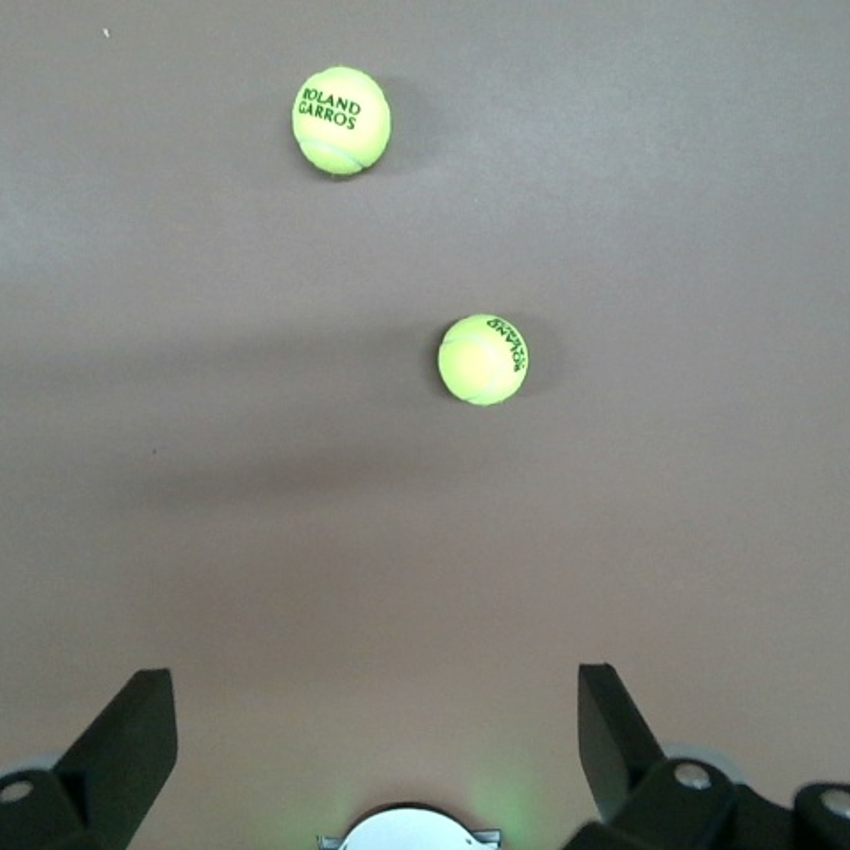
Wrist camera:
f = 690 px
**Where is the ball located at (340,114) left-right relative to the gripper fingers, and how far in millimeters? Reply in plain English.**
The left/right displacement of the ball located at (340,114) relative to the tool tip is 39mm left.

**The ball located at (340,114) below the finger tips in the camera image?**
No.

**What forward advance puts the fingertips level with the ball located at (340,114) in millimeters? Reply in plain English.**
The fingertips would draw even with the ball located at (340,114) after a forward move of 312mm.

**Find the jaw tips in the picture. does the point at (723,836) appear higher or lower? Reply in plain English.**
In the picture, the point at (723,836) appears lower than the jaw tips.

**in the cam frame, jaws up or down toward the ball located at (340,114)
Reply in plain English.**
To aim directly at the ball located at (340,114), the end effector must shift, in its own camera frame, up.

